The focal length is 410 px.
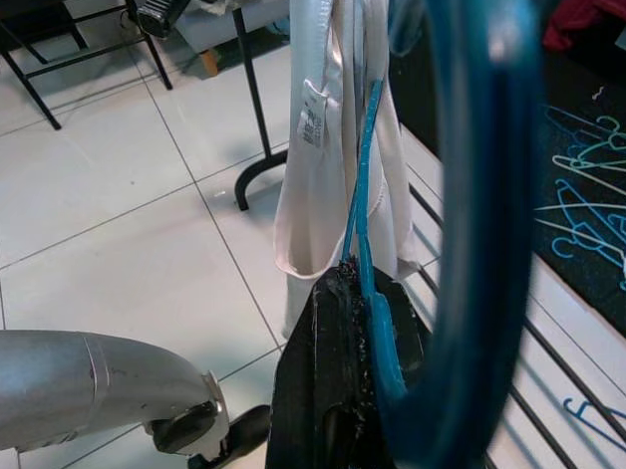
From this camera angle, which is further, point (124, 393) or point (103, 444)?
point (103, 444)

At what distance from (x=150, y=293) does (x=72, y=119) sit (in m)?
0.705

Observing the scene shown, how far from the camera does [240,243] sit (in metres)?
0.996

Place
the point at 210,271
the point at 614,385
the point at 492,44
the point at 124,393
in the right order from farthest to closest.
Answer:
the point at 210,271 → the point at 614,385 → the point at 124,393 → the point at 492,44

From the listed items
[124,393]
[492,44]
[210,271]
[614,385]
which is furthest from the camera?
[210,271]

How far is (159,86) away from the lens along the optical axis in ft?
4.312

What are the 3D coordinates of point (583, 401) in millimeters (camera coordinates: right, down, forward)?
(499, 309, 745)

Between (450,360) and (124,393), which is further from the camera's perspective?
(124,393)

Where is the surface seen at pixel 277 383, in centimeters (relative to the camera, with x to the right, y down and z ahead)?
(-0.7, 2.8, 7.5)

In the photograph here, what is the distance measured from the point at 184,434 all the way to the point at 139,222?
0.676 metres

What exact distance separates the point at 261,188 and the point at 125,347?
71.8cm

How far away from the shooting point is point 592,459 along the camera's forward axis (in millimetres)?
701

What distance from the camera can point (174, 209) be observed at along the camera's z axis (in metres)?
1.045

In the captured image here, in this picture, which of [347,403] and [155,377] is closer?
[347,403]

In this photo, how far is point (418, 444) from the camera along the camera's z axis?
6.3 cm

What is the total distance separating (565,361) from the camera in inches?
30.50

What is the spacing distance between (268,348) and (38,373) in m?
0.574

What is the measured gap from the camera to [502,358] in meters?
0.058

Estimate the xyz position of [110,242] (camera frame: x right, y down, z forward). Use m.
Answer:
(-0.505, 0.020, 1.001)

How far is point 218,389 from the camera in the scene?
0.554 metres

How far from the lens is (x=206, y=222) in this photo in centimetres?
103.1

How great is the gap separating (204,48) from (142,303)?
2.504 ft

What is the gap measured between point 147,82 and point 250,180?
26.06 inches
